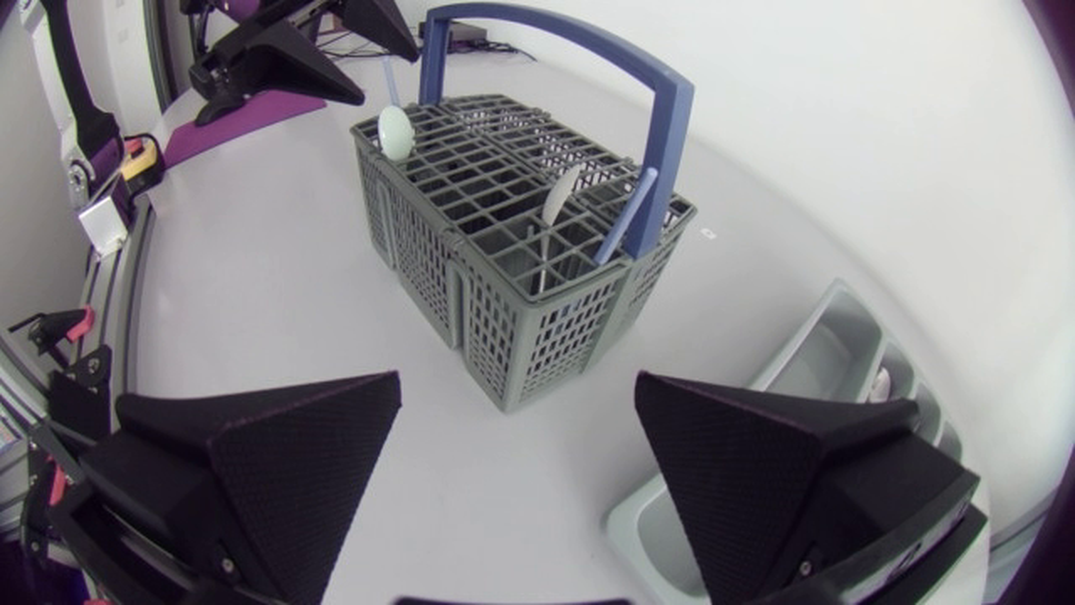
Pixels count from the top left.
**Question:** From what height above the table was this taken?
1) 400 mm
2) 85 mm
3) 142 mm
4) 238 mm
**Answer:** 4)

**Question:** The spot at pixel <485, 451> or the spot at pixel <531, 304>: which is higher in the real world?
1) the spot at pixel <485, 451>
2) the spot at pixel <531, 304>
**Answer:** 2)

